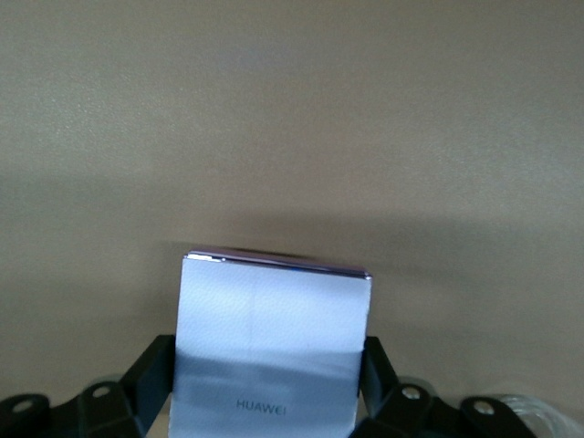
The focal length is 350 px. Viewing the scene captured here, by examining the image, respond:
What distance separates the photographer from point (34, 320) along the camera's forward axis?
167 mm

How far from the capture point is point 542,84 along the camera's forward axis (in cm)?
17.2

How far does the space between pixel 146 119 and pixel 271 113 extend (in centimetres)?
5.7

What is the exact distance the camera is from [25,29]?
0.153 meters

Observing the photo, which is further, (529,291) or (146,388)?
(529,291)

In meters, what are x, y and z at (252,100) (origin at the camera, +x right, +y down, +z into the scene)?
(-0.019, -0.055, 0.163)

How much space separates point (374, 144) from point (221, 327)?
108 mm

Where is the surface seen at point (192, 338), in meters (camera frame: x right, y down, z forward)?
(-0.039, 0.045, 0.136)

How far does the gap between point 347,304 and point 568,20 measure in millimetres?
175

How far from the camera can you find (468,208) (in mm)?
176

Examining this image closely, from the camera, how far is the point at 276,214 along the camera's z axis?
0.170m

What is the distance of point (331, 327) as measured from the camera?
0.436 feet

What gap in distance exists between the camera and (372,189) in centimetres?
17.2

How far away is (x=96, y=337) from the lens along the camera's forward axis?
0.557 ft

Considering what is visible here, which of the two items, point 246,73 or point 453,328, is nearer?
point 246,73

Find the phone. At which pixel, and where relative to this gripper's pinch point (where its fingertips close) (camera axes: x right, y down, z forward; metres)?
[272, 339], offset (0.003, -0.014, -0.030)

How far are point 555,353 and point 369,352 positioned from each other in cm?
12.8

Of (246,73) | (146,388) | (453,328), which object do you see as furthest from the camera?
(453,328)
